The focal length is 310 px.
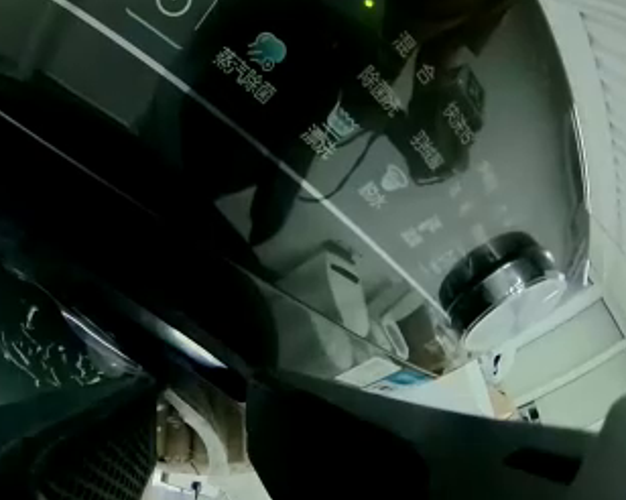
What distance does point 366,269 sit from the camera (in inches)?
5.24

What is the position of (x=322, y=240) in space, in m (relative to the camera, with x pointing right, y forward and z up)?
(0.003, 0.117, 0.003)

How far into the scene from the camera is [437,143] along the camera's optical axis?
0.320ft

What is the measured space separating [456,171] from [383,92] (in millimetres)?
41

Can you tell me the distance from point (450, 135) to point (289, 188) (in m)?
0.054

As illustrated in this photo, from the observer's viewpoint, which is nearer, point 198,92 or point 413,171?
point 198,92

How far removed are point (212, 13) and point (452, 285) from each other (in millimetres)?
149

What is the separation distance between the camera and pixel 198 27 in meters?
0.061

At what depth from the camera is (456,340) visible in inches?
8.18

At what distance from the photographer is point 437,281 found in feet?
0.491

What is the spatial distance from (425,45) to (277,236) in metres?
0.076

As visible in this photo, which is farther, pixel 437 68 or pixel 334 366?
pixel 334 366

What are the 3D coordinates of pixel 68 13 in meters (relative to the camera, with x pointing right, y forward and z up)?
(-0.057, 0.047, 0.062)

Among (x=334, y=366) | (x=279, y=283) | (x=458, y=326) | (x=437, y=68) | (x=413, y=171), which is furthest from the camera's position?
(x=334, y=366)

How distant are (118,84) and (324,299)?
11.9 centimetres

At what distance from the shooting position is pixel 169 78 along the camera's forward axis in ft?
0.220

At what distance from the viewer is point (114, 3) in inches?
1.98

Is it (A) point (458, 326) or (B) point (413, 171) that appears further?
(A) point (458, 326)

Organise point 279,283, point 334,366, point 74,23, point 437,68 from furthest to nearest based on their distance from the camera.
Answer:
point 334,366
point 279,283
point 437,68
point 74,23

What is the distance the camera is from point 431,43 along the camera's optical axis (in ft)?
0.248

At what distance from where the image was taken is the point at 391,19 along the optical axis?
70 millimetres

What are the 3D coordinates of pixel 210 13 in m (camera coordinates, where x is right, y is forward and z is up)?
(-0.020, 0.059, 0.057)
